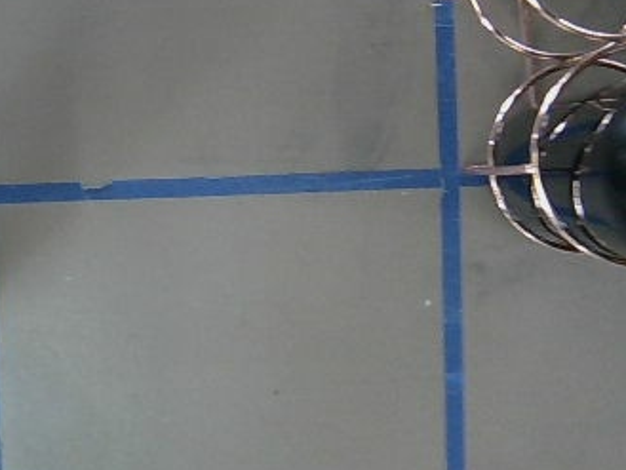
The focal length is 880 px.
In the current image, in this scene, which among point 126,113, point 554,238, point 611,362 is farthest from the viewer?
point 611,362

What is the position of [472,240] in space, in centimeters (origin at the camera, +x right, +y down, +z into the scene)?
(8.2, 0.3, 46.5)

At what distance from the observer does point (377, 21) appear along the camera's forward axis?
451 mm

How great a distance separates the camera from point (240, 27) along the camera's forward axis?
446 mm

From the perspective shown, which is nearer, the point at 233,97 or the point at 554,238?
the point at 554,238

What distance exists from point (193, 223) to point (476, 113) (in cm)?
15.6

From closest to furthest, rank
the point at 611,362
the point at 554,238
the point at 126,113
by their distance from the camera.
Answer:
1. the point at 554,238
2. the point at 126,113
3. the point at 611,362

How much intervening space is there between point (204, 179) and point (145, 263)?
5.4cm

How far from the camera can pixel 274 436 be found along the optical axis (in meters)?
0.467

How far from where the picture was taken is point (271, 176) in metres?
0.454

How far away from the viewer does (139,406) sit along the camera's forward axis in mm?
460

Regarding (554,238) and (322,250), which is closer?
(554,238)

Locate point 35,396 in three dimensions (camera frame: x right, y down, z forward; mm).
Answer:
(-147, 86, 456)

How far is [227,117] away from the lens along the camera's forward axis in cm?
45.0

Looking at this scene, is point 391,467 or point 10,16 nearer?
point 10,16

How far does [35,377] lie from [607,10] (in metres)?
0.350

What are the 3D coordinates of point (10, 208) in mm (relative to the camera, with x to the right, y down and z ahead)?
(-158, -14, 446)

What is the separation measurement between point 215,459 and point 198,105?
187mm

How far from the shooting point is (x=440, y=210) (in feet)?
1.518

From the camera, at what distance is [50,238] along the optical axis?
44.9 centimetres

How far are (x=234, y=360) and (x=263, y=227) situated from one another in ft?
0.236

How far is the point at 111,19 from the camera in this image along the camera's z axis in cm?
44.1

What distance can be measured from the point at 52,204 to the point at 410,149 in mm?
187
